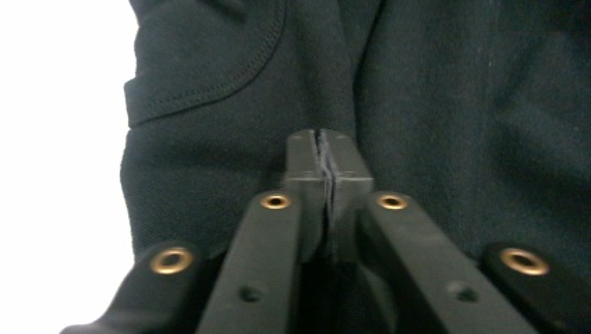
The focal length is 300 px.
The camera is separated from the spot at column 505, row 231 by 165 mm.
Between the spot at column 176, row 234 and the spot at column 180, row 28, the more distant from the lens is the spot at column 180, row 28.
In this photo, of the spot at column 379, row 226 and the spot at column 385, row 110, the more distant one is the spot at column 385, row 110.
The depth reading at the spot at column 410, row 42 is 157 mm.
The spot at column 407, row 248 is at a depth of 63 mm.
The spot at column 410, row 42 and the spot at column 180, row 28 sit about 115 mm from each other.
